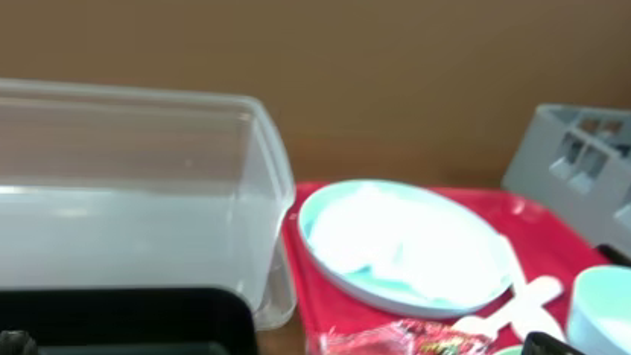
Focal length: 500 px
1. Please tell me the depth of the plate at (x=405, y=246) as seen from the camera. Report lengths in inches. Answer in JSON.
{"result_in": 17.7}
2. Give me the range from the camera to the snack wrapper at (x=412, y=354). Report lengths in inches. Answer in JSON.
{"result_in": 12.7}
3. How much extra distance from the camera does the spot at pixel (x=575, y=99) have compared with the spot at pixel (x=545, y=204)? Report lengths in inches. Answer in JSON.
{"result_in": 6.7}
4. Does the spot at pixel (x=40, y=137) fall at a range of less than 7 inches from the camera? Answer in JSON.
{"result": false}
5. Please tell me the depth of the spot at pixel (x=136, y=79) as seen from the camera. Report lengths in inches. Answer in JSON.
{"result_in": 22.3}
